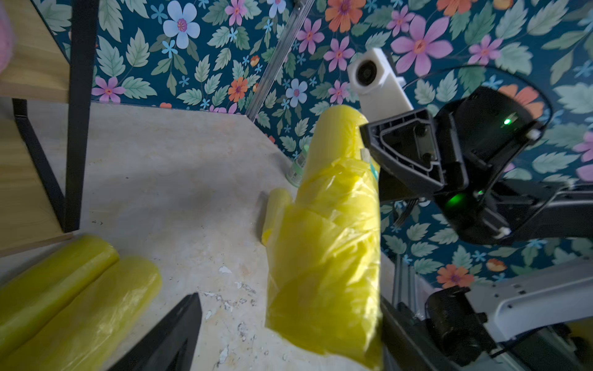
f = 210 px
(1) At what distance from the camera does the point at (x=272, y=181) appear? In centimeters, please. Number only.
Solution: 58.2
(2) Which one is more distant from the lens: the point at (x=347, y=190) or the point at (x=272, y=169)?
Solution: point at (x=272, y=169)
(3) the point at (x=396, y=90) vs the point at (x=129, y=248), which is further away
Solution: point at (x=129, y=248)
